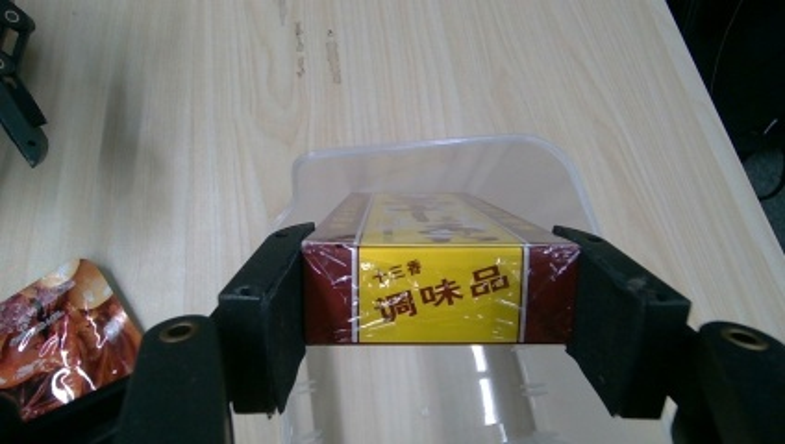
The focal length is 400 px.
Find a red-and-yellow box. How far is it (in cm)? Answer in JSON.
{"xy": [434, 271], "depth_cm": 8.1}
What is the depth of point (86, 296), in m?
0.212
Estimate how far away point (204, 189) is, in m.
0.251
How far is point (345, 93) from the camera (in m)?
0.289
